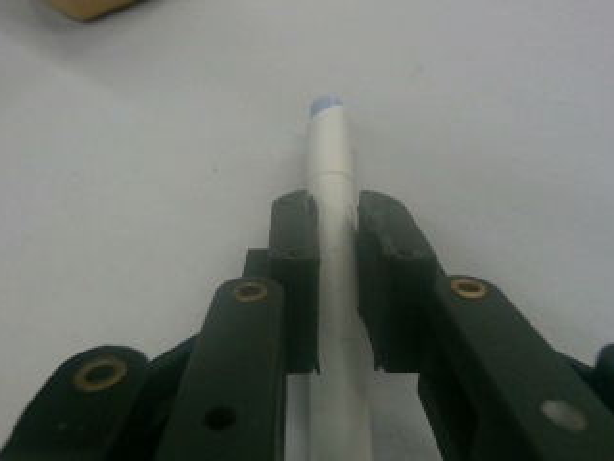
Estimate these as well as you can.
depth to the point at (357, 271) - 9.1 cm
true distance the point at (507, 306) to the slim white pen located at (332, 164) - 5.5 cm
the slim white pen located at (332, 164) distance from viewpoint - 10.5 cm
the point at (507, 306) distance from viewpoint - 6.7 cm
